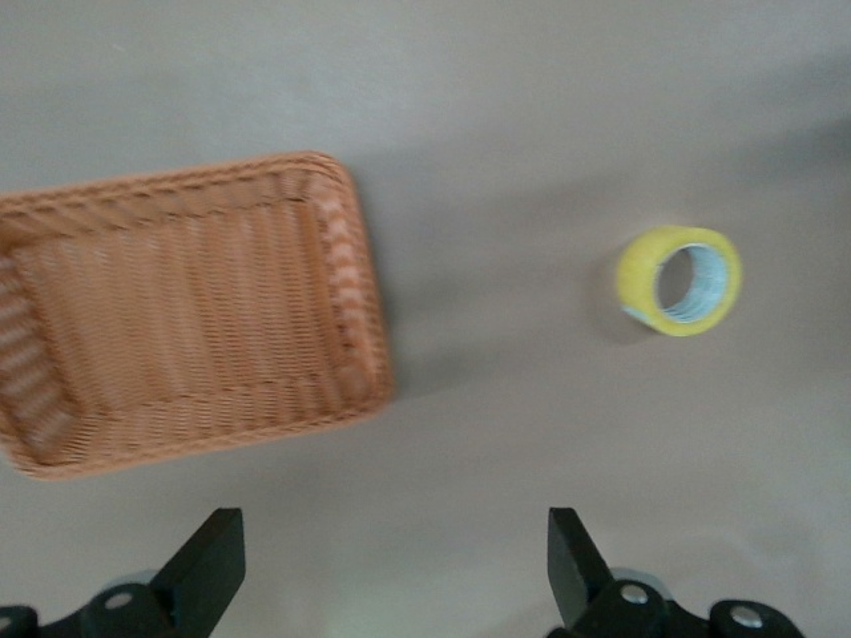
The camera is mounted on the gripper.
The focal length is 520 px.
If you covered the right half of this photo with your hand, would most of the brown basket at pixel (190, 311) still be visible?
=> yes
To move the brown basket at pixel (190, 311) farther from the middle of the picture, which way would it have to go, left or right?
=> left
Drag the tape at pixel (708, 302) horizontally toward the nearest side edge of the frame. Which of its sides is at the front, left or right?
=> right
